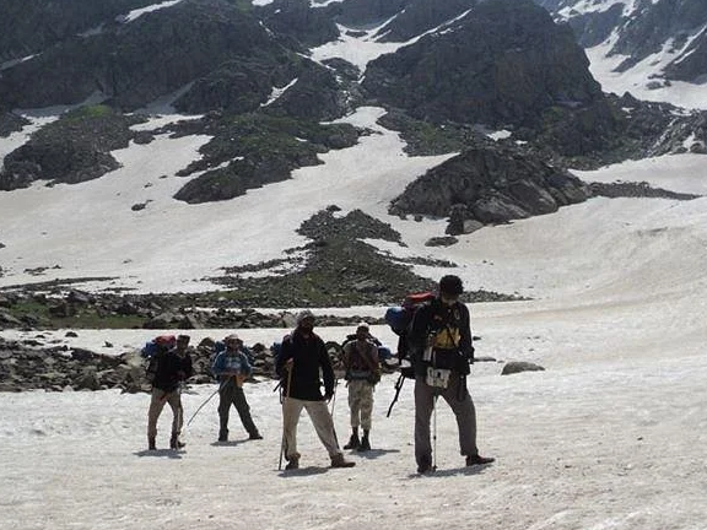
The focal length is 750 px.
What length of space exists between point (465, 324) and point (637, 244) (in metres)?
62.1

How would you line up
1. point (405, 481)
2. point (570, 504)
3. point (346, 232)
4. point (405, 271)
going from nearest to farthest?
1. point (570, 504)
2. point (405, 481)
3. point (405, 271)
4. point (346, 232)

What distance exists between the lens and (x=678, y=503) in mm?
7273

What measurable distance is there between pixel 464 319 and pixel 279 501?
11.6 feet

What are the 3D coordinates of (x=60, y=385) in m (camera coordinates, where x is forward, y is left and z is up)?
(22.16, 8.63, -3.57)

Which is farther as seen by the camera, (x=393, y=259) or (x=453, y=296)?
(x=393, y=259)

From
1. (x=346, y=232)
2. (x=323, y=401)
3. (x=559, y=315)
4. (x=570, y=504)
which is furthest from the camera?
(x=346, y=232)

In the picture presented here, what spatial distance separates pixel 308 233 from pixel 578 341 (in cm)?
4454

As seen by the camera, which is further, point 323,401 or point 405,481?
point 323,401

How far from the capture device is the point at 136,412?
1866 cm

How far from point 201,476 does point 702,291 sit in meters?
37.1

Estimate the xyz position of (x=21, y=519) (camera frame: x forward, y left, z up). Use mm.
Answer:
(9447, 4160, -3191)

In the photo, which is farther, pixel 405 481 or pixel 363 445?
pixel 363 445

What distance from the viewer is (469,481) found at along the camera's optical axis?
964cm

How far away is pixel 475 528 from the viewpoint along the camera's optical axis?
7.35 meters

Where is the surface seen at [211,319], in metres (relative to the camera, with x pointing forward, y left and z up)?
(38.78, 7.30, -2.81)

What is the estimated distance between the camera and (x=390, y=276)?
194ft

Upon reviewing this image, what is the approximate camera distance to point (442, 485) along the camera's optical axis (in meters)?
9.61

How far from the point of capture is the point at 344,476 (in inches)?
445

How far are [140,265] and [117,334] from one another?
121ft

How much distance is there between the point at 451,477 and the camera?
10.1 metres

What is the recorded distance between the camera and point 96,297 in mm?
43067

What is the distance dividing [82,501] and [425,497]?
4763mm
